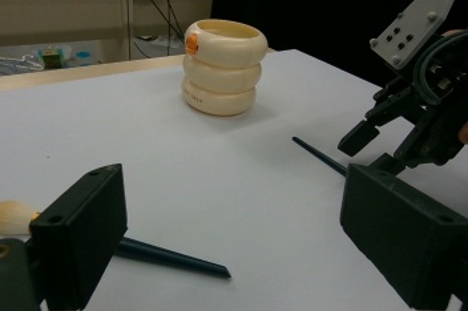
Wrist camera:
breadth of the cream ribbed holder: 0.097m
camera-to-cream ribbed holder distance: 0.330m
